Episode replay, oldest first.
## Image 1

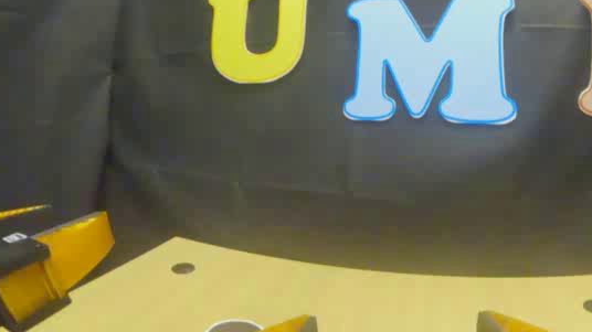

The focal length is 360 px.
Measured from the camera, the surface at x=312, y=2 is 77cm away.
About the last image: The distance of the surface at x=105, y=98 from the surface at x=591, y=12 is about 135cm.
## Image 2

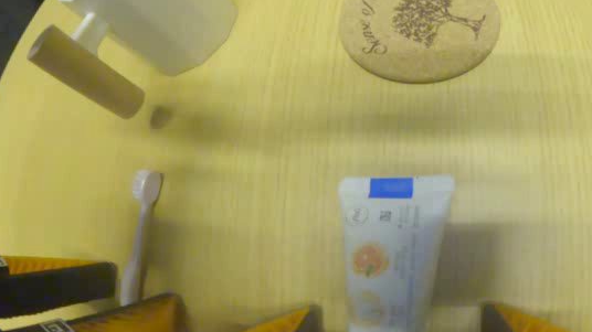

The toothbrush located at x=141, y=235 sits 20cm from the camera.
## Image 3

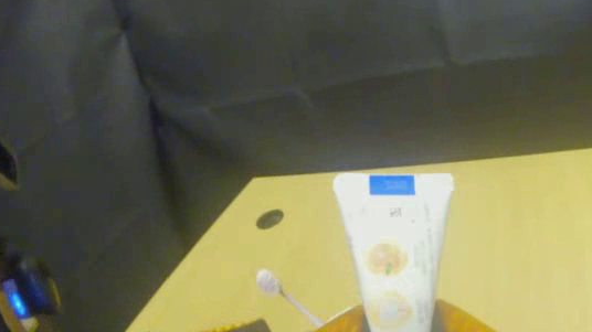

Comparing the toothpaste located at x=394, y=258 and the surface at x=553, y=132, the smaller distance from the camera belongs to the toothpaste located at x=394, y=258.
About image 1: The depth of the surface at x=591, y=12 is 46cm.
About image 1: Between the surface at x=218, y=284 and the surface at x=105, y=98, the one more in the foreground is the surface at x=218, y=284.
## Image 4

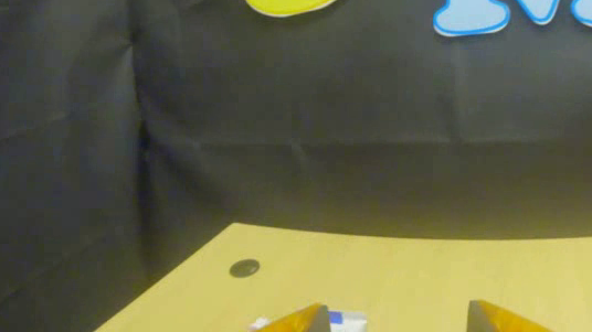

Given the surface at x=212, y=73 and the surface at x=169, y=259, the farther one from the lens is the surface at x=169, y=259.
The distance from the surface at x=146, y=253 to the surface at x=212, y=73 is 56cm.
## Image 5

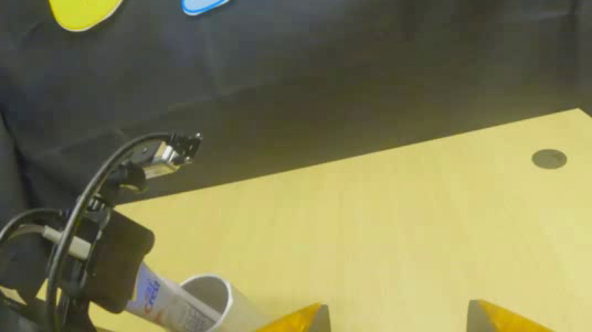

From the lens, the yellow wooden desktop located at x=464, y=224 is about 41cm away.
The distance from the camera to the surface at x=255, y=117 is 68cm.
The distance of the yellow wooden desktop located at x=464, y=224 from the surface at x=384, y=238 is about 11cm.
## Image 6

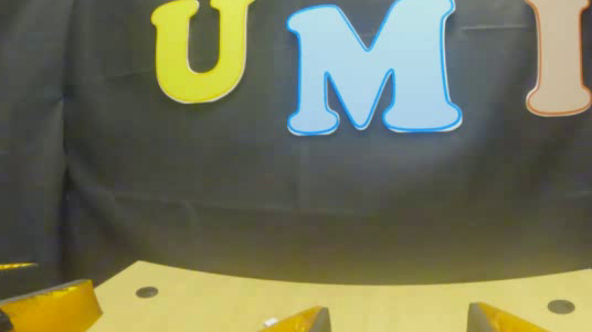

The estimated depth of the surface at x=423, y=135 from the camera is 65cm.
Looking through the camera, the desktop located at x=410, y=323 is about 55cm away.
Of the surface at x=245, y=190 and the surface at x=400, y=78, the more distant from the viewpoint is the surface at x=245, y=190.
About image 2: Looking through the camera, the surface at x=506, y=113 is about 15cm away.
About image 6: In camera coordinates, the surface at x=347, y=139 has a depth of 72cm.
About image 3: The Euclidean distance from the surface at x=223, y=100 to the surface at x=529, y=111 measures 64cm.
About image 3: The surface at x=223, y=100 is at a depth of 81cm.
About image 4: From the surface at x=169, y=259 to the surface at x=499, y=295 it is 88cm.
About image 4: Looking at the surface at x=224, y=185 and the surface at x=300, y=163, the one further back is the surface at x=224, y=185.
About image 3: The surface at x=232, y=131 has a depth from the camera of 86cm.
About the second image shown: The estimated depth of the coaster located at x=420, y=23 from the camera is 18cm.
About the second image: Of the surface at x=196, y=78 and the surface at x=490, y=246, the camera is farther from the surface at x=196, y=78.
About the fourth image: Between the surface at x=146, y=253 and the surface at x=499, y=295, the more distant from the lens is the surface at x=146, y=253.
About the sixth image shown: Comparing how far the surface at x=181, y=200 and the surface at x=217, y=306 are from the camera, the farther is the surface at x=181, y=200.
